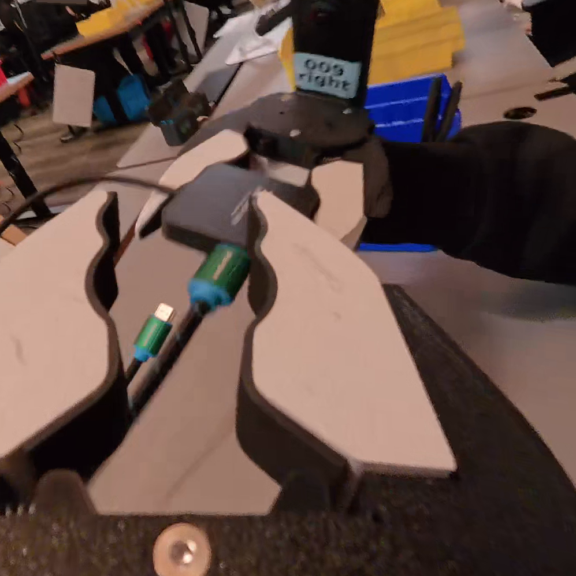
Please determine how far apart the point at (523,263) and the point at (436,378) are. I need it in cm. 32.2
Work out how far the point at (196,86) is from the camera's viewpoint. I need it in cm. 117.8
Depth of the point at (344,410) from the viewer? I need it in cm. 7.4
Which is closer to where the photo was taken from, the point at (313,134) or the point at (523,263)? point at (313,134)
Looking at this photo, what's the depth of the point at (436,378)? I need it in cm. 8.2
So is the point at (110,416) further from the camera than 4 cm, would you say? Answer yes or no. Yes
